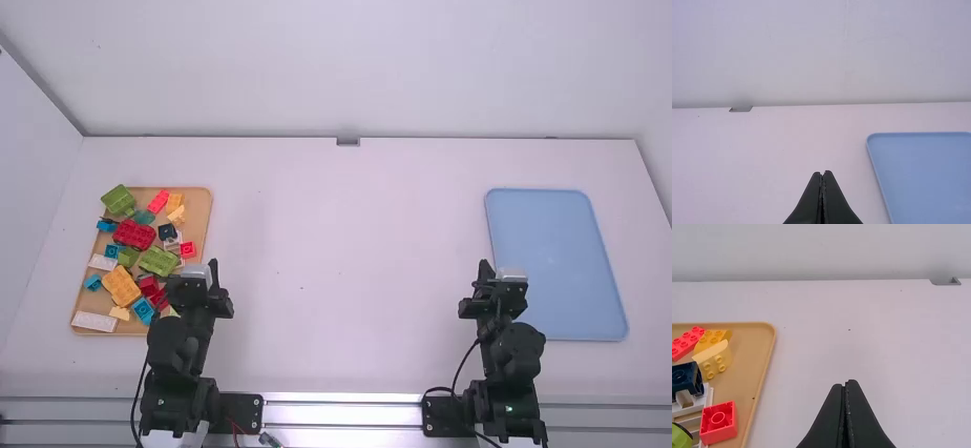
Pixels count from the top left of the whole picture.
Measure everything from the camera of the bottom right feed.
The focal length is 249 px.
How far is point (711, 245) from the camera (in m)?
0.534
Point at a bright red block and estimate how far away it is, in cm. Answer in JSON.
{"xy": [719, 423], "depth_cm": 25.0}
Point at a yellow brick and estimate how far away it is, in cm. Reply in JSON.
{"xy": [720, 336], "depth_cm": 36.8}
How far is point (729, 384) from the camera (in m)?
0.315
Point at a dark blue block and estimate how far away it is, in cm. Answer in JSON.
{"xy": [682, 381], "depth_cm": 26.0}
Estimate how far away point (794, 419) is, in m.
0.281
